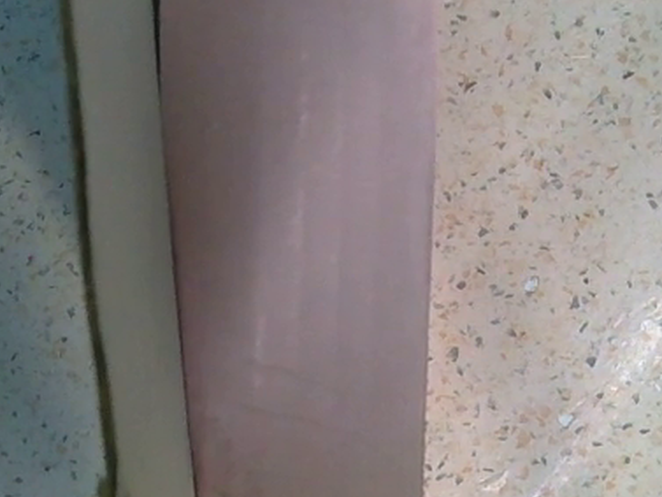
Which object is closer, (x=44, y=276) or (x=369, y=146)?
(x=369, y=146)

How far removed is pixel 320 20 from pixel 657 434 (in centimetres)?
18.3

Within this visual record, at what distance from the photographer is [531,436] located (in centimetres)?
20.3

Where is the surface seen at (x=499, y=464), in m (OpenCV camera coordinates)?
(0.050, 0.065, 0.204)

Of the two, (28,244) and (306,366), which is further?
(28,244)

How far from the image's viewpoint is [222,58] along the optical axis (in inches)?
2.53

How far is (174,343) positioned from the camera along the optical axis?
0.07m

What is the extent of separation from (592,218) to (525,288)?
27mm

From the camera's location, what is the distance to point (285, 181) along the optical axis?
6.6cm

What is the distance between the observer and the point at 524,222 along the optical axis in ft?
0.66

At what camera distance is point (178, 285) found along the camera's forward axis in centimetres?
6.5

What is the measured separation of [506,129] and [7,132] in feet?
0.49

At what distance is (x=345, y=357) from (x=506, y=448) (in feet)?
0.50

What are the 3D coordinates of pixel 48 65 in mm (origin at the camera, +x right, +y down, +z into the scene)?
(-86, -55, 206)

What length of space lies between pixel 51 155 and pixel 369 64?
166 mm

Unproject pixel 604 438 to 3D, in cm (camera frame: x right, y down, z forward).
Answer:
(8.1, 5.6, 20.2)

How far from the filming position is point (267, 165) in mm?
66

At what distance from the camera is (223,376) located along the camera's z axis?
6.7cm

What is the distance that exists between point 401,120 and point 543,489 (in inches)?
6.67

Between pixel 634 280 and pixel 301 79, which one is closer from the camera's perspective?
pixel 301 79

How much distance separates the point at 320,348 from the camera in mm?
69
